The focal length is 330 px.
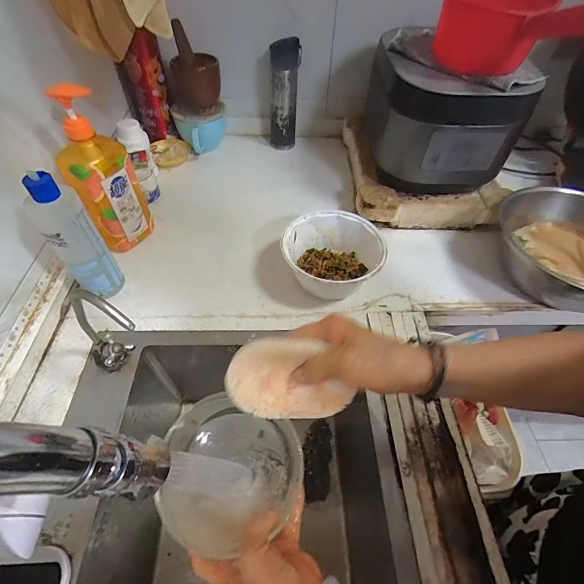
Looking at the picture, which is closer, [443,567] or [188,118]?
[443,567]

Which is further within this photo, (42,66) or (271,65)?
(271,65)

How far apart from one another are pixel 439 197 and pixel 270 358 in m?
0.54

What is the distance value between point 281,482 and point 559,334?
0.31 meters

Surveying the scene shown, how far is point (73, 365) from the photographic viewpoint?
1.587 ft

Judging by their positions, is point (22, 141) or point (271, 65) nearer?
point (22, 141)

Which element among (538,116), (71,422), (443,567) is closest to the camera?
(443,567)

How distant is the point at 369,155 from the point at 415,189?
0.12m

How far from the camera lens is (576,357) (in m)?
0.29

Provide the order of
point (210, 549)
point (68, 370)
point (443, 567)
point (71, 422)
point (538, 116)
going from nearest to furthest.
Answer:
1. point (210, 549)
2. point (443, 567)
3. point (71, 422)
4. point (68, 370)
5. point (538, 116)

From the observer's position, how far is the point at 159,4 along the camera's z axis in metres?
0.42

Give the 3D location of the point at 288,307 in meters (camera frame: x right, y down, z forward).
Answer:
(-0.005, 0.027, 0.556)

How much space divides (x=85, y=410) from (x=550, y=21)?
2.519 feet

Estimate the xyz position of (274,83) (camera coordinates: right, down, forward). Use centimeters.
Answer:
(-3.9, -46.5, 74.5)

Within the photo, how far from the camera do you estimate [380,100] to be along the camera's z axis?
644 mm

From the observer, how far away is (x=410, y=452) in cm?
42.3

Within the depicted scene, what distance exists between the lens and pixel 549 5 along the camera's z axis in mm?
459

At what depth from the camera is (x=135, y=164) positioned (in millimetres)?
657

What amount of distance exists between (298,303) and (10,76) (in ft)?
1.67

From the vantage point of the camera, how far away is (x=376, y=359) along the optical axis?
26.4 centimetres

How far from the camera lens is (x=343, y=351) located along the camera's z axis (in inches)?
10.59

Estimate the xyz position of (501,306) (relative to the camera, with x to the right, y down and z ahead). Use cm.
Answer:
(35.4, 2.4, 56.2)

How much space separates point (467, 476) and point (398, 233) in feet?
1.44
